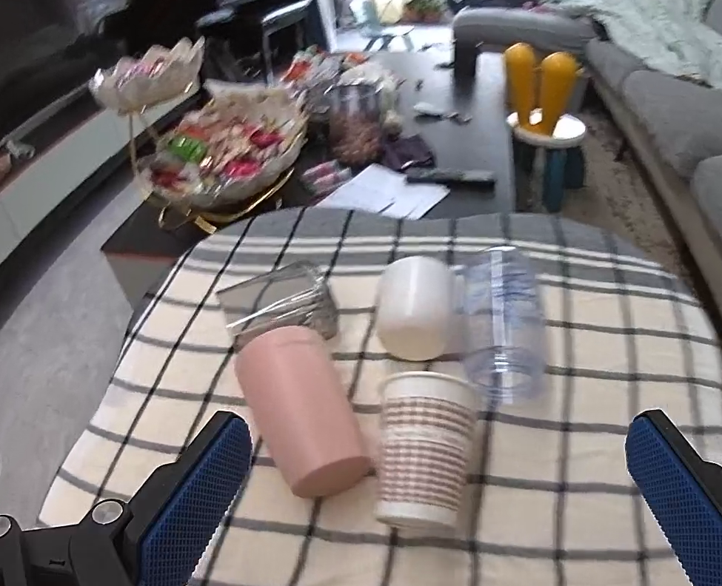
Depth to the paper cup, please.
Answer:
About 0.259 meters
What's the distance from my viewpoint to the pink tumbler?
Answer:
About 0.287 meters
